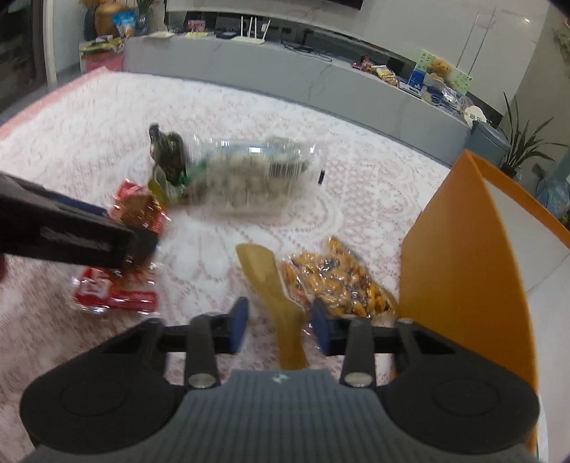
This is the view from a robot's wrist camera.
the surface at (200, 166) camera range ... 7.7 inches
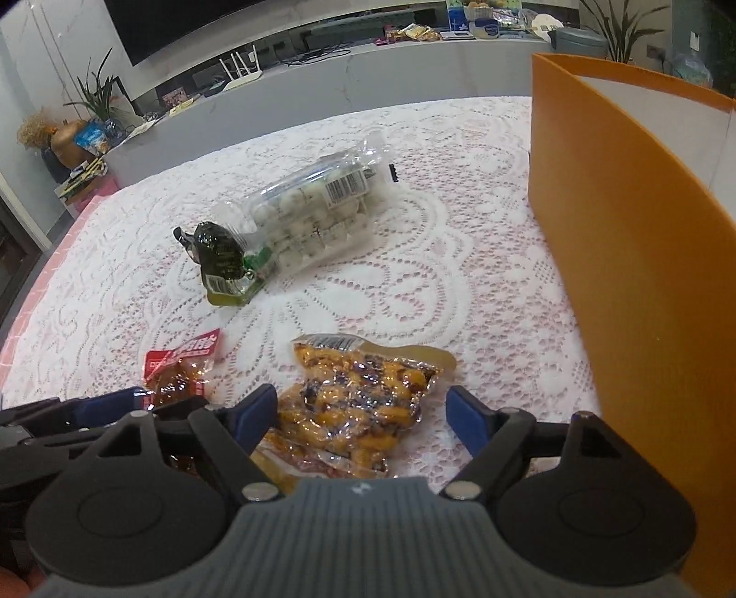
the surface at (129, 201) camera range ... 17.3 inches
